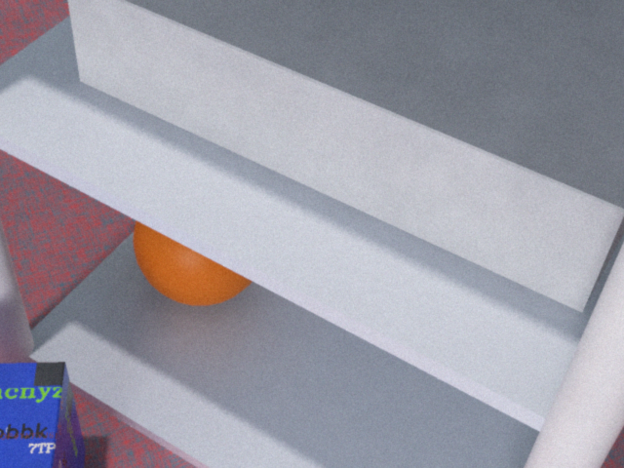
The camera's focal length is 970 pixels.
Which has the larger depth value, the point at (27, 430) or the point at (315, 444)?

The point at (315, 444) is deeper.

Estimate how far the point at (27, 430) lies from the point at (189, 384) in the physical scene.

roughly 12.1 centimeters

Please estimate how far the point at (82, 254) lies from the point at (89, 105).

I get 19.9 centimeters.

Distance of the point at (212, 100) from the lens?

Approximately 38.1 centimeters.

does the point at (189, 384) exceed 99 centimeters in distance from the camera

No

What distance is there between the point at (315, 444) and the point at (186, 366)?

Around 8.4 centimeters.

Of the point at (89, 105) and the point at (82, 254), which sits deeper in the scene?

the point at (82, 254)

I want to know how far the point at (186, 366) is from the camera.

53.1 centimeters or so.

